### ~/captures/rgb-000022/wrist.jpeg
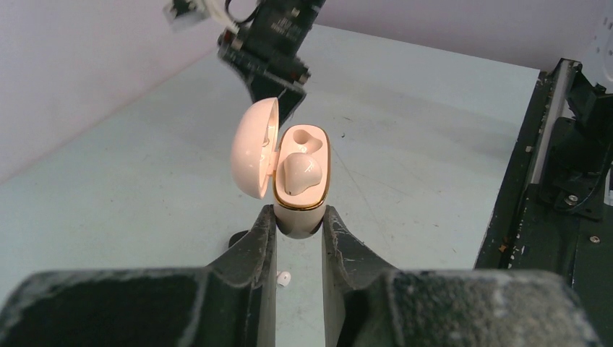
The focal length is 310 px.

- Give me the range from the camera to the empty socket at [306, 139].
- 14 centimetres
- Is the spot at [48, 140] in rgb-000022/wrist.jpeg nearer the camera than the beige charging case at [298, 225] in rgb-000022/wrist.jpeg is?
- no
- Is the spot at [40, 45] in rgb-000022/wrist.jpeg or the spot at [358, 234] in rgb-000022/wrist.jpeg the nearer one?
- the spot at [358, 234] in rgb-000022/wrist.jpeg
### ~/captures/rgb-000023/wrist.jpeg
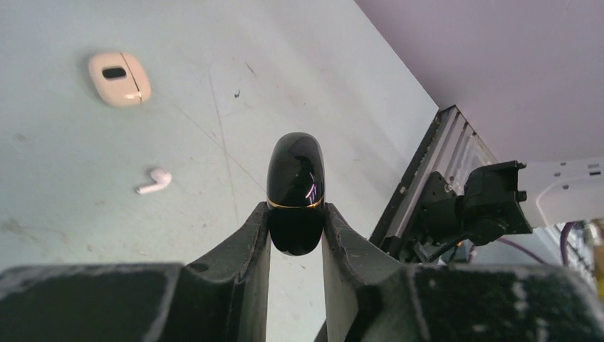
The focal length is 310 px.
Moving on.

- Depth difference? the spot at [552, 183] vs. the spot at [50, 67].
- 6 centimetres
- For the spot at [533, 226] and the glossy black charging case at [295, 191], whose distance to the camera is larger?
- the spot at [533, 226]
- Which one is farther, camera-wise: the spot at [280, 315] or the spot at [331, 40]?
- the spot at [331, 40]
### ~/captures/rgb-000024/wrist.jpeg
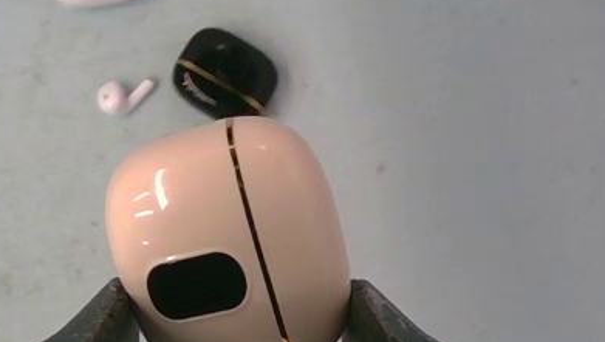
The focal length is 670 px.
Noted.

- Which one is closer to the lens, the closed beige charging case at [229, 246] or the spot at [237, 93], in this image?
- the closed beige charging case at [229, 246]
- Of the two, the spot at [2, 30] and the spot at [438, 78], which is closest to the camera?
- the spot at [2, 30]
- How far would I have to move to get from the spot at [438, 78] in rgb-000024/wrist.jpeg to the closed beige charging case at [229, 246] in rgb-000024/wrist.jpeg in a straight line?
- 30 centimetres
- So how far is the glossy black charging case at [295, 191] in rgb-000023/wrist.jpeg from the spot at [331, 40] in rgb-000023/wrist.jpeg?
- 46 centimetres
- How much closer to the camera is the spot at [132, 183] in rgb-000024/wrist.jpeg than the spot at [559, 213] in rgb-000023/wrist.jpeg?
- 20 centimetres
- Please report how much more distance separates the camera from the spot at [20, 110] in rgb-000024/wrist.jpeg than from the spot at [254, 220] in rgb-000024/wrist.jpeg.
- 22 centimetres
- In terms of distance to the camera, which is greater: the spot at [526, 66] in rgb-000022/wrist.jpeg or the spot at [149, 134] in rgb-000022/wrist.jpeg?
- the spot at [526, 66] in rgb-000022/wrist.jpeg
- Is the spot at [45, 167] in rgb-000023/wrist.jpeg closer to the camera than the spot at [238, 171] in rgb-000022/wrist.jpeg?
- no
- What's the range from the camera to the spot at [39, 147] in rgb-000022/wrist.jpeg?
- 56 centimetres
